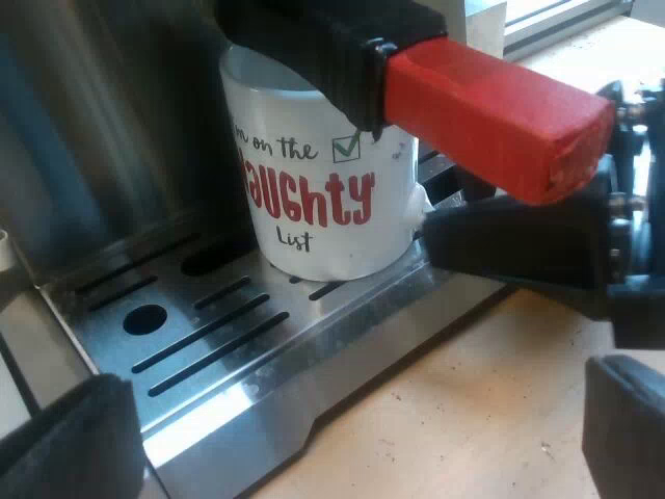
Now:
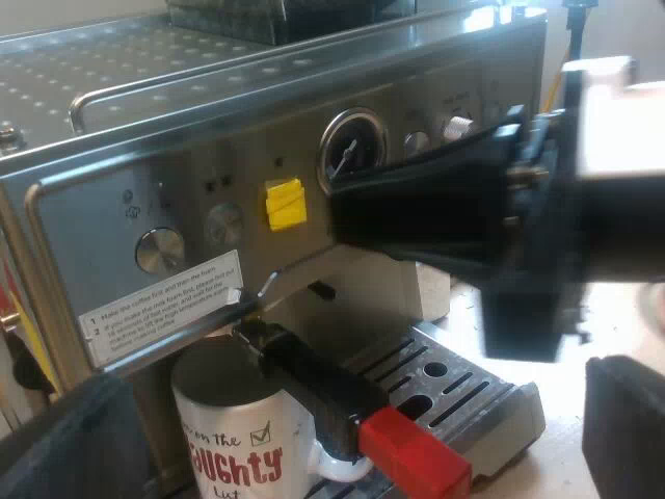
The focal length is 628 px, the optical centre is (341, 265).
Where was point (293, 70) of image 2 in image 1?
out of view
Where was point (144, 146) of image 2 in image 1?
out of view
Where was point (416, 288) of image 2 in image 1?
[462, 37]
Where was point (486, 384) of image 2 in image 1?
hidden
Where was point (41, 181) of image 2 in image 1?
out of view
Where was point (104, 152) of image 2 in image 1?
out of view
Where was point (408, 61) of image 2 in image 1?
out of view
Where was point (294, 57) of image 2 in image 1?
out of view
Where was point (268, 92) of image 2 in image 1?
out of view
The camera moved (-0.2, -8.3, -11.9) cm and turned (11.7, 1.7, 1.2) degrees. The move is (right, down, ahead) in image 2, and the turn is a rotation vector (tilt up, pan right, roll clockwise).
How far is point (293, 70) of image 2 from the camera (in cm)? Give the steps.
Match in image 1: out of view, so can't triangulate
Estimated depth ≈ 26.9 cm
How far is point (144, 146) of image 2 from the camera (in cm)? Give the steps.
Match in image 1: out of view, so can't triangulate
Estimated depth ≈ 22.6 cm
